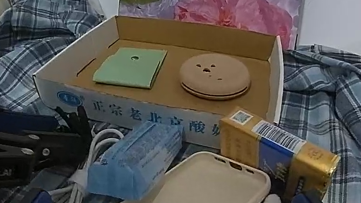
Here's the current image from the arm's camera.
Q1. The open cardboard box at (x=171, y=108) — depth?
A1. around 230 millimetres

Q2. The blue tissue pack at (x=138, y=161) or the green cloth square at (x=131, y=68), farther from camera?
A2. the green cloth square

Q3. Can I get the width of the blue tissue pack at (x=138, y=161)?
A3. around 40 millimetres

Q4. From the camera's point of view, is the yellow carton at (x=277, y=157) or the round beige puff at (x=214, y=77) farther away?
A4. the round beige puff

